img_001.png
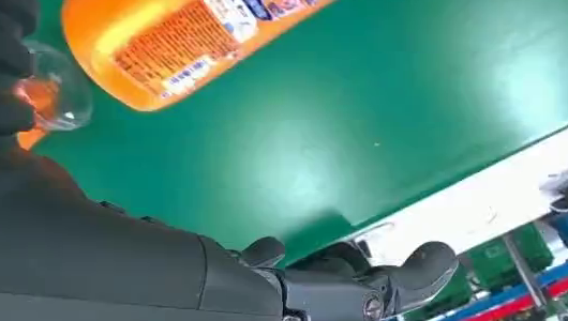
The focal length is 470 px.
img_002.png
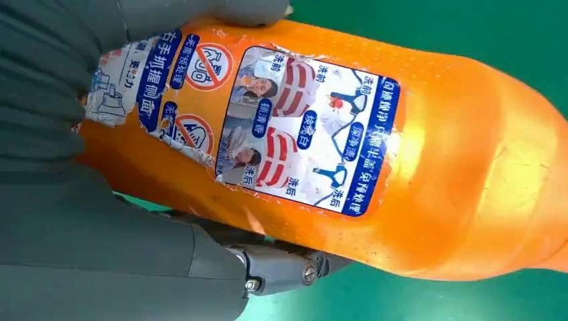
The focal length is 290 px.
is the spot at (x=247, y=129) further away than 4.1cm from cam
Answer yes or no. Yes.
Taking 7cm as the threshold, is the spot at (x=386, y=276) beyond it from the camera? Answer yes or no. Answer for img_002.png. Yes.
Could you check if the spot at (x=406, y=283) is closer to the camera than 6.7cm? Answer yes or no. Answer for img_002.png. No.
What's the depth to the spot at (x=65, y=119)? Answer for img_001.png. Approx. 38.1cm.
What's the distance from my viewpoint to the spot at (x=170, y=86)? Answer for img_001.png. Approx. 29.6cm.
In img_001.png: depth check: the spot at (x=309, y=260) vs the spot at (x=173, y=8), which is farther The spot at (x=309, y=260).
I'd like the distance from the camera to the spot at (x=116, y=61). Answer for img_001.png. Approx. 27.1cm.
